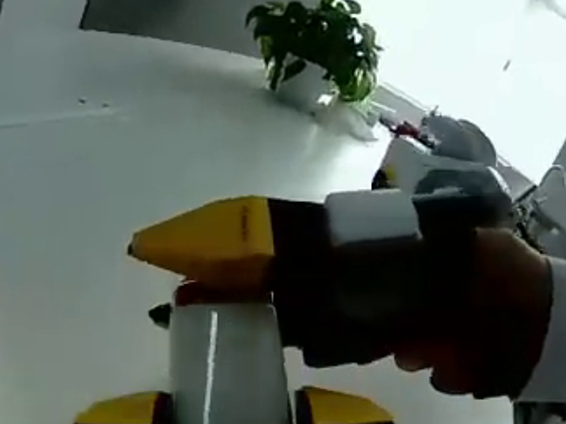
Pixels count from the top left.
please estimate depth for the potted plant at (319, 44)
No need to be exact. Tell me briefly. The potted plant at (319, 44) sits 867 mm from the camera.
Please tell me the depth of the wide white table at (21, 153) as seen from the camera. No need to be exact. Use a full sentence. Looking through the camera, the wide white table at (21, 153) is about 276 mm away.
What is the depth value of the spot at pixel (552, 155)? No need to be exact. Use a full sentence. From the lens, the spot at pixel (552, 155) is about 1863 mm away.
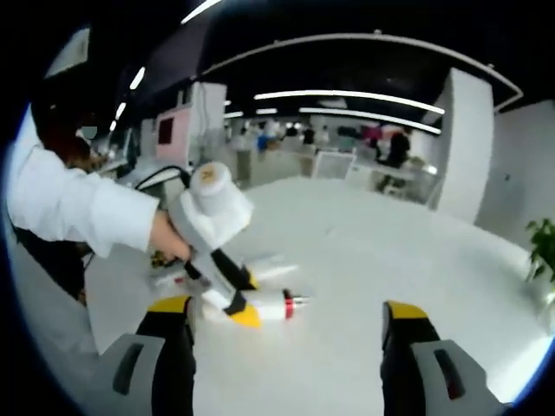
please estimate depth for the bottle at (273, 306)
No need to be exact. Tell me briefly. The bottle at (273, 306) sits 230 mm from the camera.
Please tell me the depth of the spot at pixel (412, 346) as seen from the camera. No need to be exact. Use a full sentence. Looking through the camera, the spot at pixel (412, 346) is about 53 mm away.
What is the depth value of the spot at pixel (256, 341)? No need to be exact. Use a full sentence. From the lens, the spot at pixel (256, 341) is about 203 mm away.
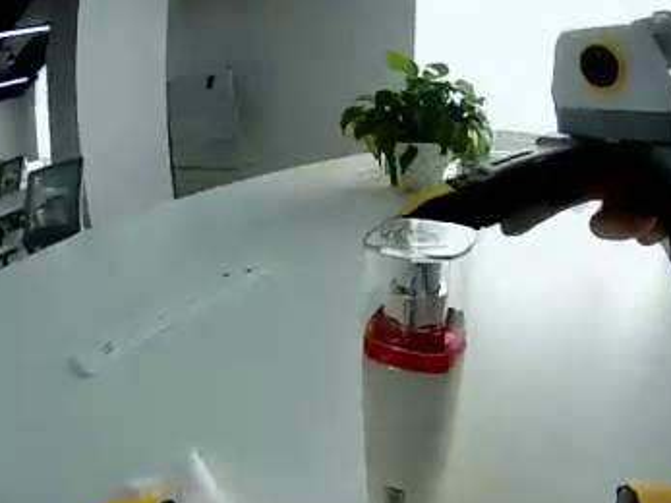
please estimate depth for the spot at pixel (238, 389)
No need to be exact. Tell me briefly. The spot at pixel (238, 389) sits 317 mm from the camera.
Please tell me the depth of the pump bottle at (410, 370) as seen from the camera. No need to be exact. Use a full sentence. Looking through the camera, the pump bottle at (410, 370) is about 148 mm away.
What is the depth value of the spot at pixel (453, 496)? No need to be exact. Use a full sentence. From the lens, the spot at pixel (453, 496) is about 205 mm away.
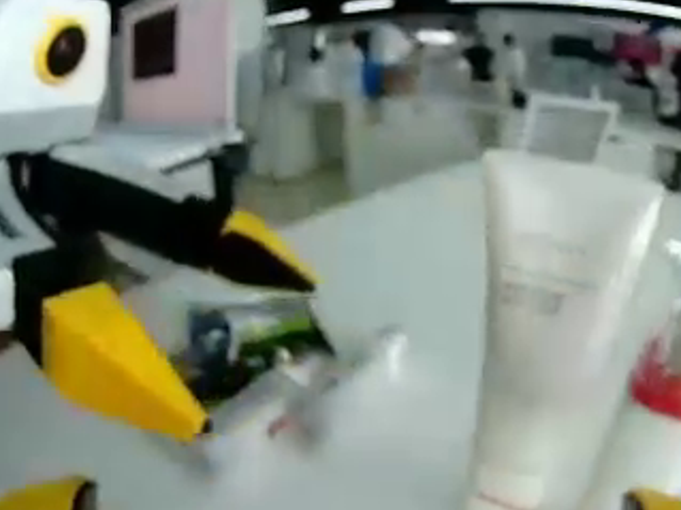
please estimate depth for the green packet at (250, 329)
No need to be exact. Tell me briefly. The green packet at (250, 329) sits 390 mm from the camera.
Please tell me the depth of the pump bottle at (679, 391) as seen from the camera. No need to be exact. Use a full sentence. Looking through the camera, the pump bottle at (679, 391) is about 110 mm away.
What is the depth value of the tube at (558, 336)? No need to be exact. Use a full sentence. From the lens, the tube at (558, 336) is about 142 mm away.
